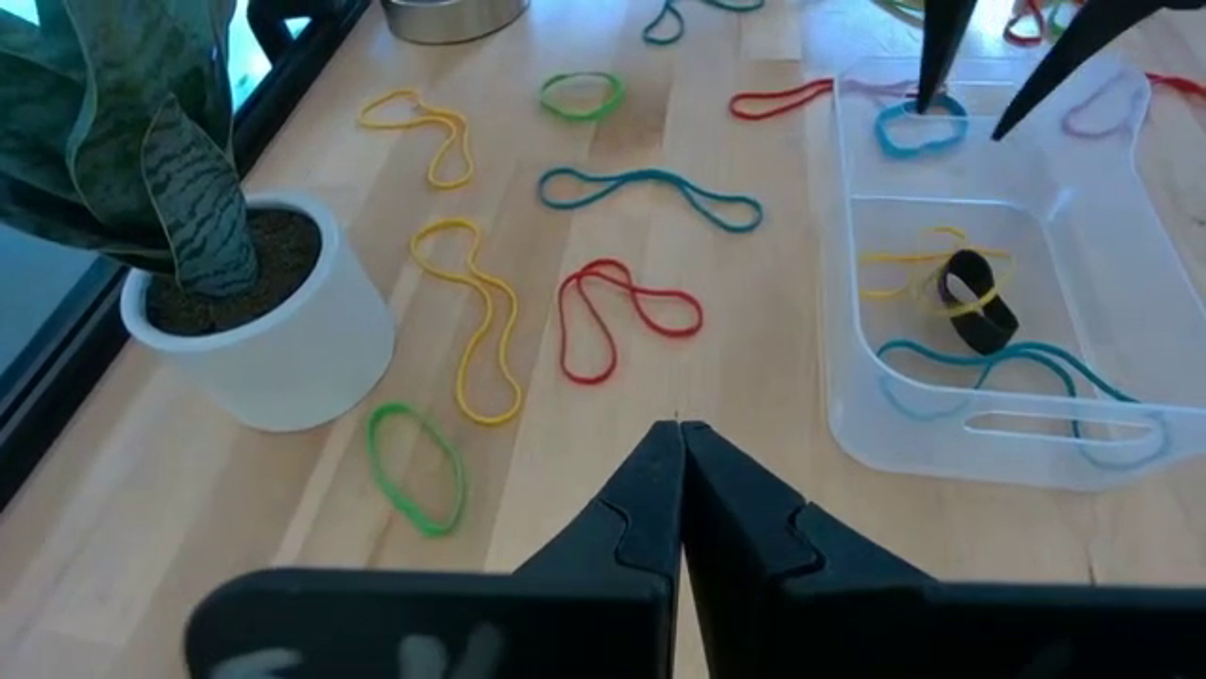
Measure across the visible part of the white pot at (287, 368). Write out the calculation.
True size ≈ 8.5 cm
Edge pixels: (188, 374), (359, 264)
Size in the image = √((359 − 188)² + (374 − 264)²) = 203 px
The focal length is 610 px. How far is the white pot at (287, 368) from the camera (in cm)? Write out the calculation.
Depth = focal length × true size / size in the image = 610 × 8.5 / 203 = 25.5 cm
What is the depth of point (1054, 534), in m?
0.242
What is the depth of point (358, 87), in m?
0.477
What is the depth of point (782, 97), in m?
0.425
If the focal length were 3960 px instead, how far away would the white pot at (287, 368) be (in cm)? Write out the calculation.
Depth = focal length × true size / size in the image = 3960 × 8.5 / 203 = 165.8 cm
